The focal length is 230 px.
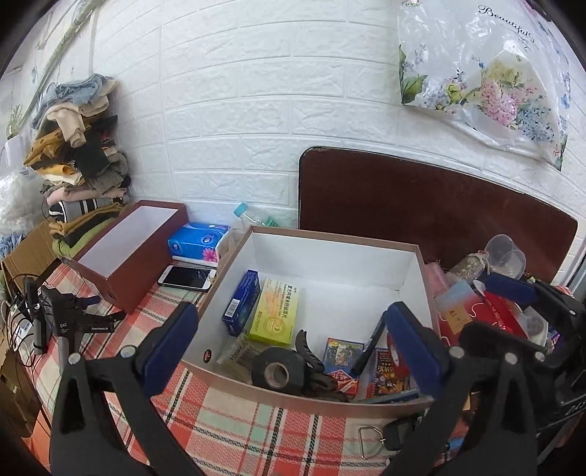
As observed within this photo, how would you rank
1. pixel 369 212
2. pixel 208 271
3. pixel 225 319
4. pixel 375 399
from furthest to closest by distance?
1. pixel 208 271
2. pixel 369 212
3. pixel 225 319
4. pixel 375 399

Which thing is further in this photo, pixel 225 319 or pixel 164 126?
pixel 164 126

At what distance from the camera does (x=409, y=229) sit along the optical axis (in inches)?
16.08

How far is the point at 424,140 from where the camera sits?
325 millimetres

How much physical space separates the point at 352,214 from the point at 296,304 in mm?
200

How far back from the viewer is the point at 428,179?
34.5 cm

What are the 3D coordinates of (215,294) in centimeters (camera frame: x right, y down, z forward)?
(-10.7, 7.6, 28.8)

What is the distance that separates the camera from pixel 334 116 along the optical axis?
342mm

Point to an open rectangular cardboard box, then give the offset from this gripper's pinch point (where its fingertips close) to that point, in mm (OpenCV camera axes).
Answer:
(418,279), offset (195, 29, 178)

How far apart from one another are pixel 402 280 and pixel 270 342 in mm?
265

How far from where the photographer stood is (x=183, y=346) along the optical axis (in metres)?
0.084

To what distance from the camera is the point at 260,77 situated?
1.054 feet

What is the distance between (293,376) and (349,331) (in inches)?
5.64

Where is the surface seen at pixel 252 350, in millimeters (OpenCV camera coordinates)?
(-61, 162, 292)

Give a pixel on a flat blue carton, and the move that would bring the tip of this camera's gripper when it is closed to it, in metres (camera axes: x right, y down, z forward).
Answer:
(242, 302), offset (-0.081, 0.066, 0.207)

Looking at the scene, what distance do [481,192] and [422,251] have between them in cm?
18.3

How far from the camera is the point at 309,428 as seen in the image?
0.717 feet

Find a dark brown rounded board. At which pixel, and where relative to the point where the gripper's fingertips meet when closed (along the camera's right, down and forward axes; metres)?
(421, 205), offset (0.243, -0.098, 0.245)

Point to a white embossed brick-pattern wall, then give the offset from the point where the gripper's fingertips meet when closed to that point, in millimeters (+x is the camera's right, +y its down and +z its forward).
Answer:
(238,128), offset (-107, -247, 256)

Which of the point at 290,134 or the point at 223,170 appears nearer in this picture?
the point at 290,134

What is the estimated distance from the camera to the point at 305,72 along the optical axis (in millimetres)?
305

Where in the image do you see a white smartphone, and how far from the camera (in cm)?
(187, 277), 44.3 cm

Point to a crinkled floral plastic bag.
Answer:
(483, 73)
